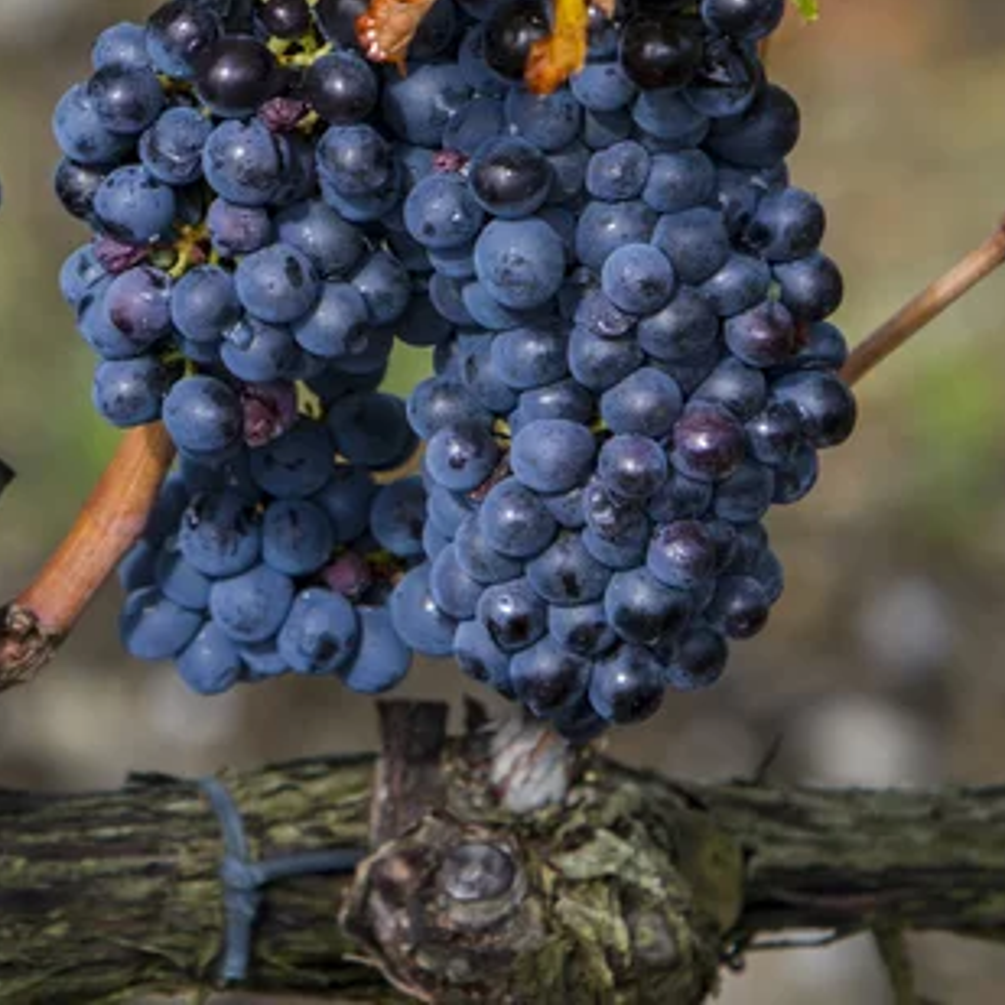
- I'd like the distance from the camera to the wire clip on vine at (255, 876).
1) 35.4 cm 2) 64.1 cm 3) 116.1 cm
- 2
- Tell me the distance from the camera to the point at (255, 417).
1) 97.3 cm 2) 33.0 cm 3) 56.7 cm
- 3
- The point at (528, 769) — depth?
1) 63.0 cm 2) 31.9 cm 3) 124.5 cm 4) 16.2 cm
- 1
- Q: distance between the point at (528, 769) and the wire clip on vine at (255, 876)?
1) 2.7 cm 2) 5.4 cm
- 2
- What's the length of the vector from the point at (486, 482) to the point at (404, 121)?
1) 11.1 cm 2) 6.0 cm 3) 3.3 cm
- 2
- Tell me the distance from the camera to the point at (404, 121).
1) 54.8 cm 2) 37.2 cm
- 1
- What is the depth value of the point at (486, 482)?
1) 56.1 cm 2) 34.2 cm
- 1
